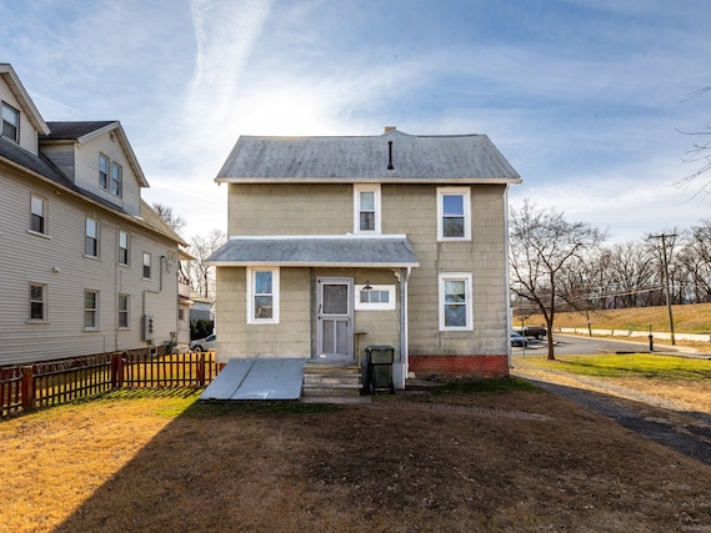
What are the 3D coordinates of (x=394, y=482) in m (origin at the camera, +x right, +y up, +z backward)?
(0.45, -2.54, -5.45)

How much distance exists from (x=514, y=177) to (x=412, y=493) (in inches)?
419

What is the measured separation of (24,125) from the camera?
50.5 feet

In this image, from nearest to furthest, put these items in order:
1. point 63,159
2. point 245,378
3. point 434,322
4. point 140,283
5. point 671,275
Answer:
point 245,378
point 434,322
point 63,159
point 140,283
point 671,275

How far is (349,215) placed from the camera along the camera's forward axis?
542 inches

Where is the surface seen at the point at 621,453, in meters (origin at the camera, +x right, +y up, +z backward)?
(3.87, -2.73, -6.80)

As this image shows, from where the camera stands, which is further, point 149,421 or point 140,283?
point 140,283

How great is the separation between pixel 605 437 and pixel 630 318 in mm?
51073

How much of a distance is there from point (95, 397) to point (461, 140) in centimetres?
1338

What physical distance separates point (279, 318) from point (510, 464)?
7549 mm

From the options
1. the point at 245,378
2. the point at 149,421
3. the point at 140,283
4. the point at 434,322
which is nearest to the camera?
the point at 149,421

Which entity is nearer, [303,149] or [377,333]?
[377,333]

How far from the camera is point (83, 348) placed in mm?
16716

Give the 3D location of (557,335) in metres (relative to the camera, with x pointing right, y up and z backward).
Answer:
(23.01, -7.81, -53.05)

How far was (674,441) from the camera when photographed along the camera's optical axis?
25.4ft

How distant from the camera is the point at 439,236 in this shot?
45.3 feet

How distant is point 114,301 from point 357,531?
1763cm

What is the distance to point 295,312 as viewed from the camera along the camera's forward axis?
1237cm

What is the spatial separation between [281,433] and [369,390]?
13.3 ft

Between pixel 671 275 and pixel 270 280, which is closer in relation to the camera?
pixel 270 280

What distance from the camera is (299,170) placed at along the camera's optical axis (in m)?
13.9

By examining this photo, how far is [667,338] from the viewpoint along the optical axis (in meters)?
39.9

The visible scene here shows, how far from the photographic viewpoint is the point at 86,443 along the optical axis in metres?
6.93
